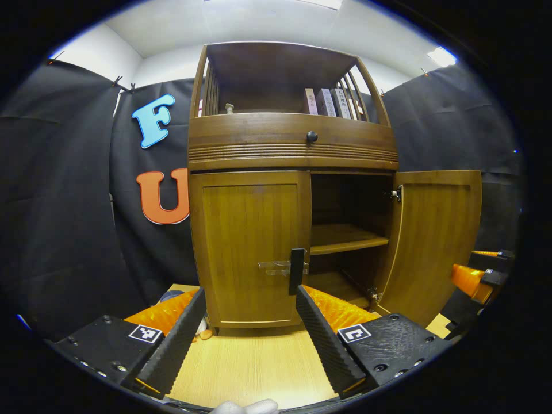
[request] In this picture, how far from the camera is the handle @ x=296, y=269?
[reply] 390 mm
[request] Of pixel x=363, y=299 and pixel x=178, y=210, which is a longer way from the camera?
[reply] Pixel x=178, y=210
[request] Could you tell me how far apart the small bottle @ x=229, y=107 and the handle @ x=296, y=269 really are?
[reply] 669 mm
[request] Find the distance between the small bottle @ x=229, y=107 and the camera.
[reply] 599 mm
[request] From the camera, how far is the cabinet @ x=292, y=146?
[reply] 379 mm
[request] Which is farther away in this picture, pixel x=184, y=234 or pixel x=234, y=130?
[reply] Pixel x=184, y=234
